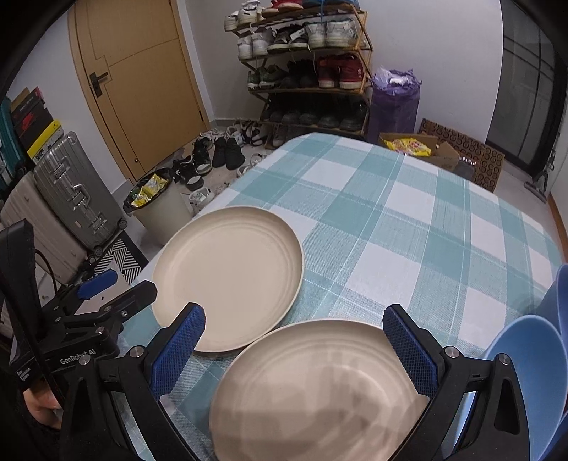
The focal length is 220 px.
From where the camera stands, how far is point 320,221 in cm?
29.8

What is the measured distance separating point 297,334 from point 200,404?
5.22 inches

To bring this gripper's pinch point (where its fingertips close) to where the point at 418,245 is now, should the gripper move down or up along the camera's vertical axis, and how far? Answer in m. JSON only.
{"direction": "up", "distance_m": 0.035}

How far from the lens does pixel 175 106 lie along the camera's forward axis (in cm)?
136.8

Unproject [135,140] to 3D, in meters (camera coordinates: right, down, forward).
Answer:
(-1.258, -0.828, 1.236)

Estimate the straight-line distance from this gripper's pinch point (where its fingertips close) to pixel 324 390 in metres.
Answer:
0.103

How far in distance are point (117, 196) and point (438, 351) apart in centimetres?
198.3

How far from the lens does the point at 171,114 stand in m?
1.382

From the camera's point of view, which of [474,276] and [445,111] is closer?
[474,276]

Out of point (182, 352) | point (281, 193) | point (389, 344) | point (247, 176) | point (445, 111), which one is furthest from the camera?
point (445, 111)

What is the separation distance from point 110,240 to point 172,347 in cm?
144.3

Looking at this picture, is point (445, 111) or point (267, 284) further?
point (445, 111)

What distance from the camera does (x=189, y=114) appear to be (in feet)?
4.994

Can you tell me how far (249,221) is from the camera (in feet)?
0.962

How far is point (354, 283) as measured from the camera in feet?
0.776

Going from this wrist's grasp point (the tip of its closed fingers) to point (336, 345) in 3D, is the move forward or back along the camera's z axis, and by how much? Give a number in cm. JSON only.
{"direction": "forward", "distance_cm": 5.3}

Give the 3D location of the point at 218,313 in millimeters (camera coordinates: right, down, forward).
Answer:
(-86, 78, 229)

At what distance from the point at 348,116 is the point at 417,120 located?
376 mm

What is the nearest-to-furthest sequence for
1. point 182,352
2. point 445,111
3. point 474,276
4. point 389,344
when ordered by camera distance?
point 182,352
point 389,344
point 474,276
point 445,111

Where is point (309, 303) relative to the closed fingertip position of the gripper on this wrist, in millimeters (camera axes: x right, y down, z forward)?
(15, 26, 99)

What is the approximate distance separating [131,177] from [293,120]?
1377mm

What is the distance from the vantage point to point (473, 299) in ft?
0.646

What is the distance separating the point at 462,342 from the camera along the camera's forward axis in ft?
0.558

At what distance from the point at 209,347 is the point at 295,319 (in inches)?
3.81

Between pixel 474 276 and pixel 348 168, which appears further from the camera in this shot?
pixel 348 168

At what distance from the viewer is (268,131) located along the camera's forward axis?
4.308ft

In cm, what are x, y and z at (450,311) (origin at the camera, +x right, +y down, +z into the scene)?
(18.0, 7.6, 19.6)
